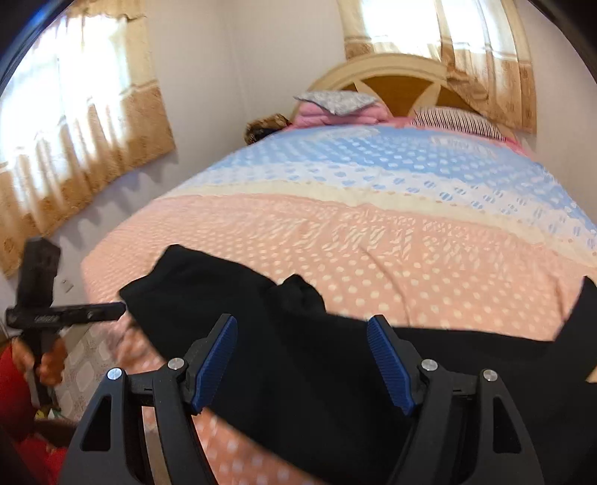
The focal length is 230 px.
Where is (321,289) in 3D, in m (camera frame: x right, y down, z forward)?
(0.021, 0.034, 0.255)

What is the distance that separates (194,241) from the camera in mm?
403

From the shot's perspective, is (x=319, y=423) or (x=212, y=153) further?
(x=212, y=153)

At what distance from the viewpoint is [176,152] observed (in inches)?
56.12

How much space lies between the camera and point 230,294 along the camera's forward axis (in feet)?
0.812

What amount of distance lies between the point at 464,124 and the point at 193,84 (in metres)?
1.947

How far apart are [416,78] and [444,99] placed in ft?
0.792

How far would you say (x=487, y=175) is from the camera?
0.460 m

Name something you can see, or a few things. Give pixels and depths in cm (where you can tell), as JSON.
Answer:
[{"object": "tiled floor", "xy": [86, 377]}, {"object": "wooden headboard", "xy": [392, 82], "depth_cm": 118.8}]

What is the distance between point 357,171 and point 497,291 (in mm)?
436

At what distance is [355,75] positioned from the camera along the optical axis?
1.278 metres

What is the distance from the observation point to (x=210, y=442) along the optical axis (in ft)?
0.467

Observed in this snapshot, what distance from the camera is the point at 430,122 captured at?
1.051m

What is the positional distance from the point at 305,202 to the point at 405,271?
261mm

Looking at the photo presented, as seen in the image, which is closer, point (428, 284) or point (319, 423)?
point (319, 423)

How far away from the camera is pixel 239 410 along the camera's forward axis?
158 millimetres

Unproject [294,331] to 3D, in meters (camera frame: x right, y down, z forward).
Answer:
(-0.006, 0.065, 0.199)

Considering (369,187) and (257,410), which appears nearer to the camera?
(257,410)
